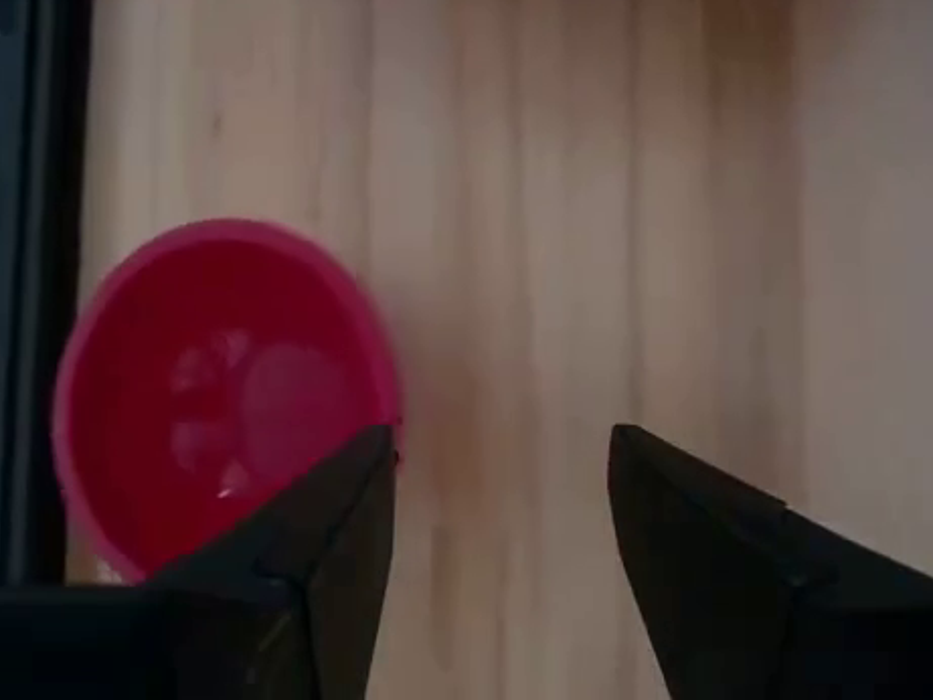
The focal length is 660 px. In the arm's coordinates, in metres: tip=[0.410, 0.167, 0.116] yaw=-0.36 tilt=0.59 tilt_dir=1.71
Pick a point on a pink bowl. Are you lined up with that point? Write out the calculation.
Pink bowl: at (219, 393)
Spot straight below the gripper: (592, 451)
Gap right in the image ≈ -0.125 m
Gap up in the image ≈ 0.020 m
Image right, in the arm's axes = (cos(yaw), sin(yaw)) = (cos(-0.36), sin(-0.36)) = (0.936, -0.352)
Image up, in the arm's axes = (-sin(yaw), cos(yaw)) = (0.352, 0.936)
Move = gap right · image right + gap up · image up = -0.125 · (0.936, -0.352) + 0.020 · (0.352, 0.936) = (-0.110, 0.063) m
Target = tip + move = (0.410, 0.167) + (-0.110, 0.063) = (0.300, 0.230) m
Distance to move = √((-0.110)² + 0.063²) = 0.127 m
Lined up (within 0.02 m)? 0.127 ≥ 0.02, so no
